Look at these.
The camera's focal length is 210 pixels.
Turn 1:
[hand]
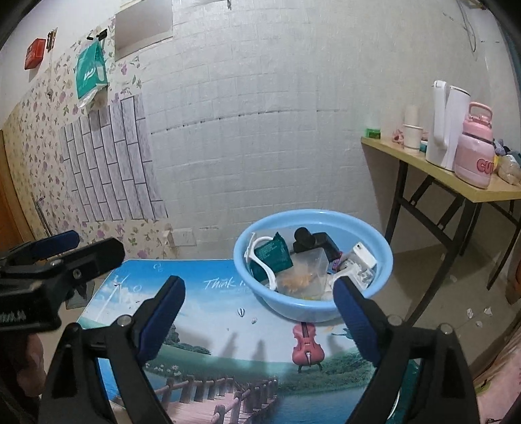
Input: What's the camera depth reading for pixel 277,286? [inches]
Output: 10.5
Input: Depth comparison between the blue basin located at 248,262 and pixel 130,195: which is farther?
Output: pixel 130,195
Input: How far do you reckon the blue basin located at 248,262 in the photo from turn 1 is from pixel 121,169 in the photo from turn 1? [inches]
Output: 33.2
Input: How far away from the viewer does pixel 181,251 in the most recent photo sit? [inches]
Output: 39.3
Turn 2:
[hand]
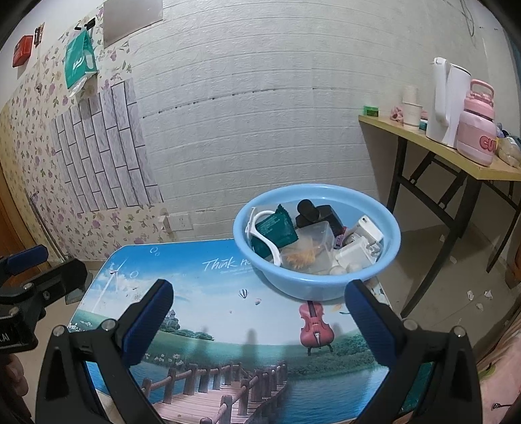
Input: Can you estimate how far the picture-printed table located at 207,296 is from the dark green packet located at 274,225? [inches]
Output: 6.3
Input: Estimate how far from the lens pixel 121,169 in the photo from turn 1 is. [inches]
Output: 31.3
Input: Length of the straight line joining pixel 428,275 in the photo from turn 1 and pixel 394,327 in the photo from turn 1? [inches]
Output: 51.6
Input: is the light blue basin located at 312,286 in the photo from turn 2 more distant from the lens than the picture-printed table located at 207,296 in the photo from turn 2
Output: no
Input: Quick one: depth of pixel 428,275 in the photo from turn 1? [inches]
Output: 35.3
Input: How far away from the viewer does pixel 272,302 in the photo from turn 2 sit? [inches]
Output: 11.3
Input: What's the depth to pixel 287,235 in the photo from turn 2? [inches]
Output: 10.1
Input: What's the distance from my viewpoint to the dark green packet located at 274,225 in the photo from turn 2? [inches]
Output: 10.7
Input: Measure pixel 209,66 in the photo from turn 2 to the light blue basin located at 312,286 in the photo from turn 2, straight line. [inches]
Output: 30.0
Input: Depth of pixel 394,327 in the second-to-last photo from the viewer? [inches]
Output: 2.4
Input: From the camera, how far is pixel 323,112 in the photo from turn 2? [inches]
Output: 27.7
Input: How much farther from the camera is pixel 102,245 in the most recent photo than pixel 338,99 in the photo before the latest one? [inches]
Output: 13.3
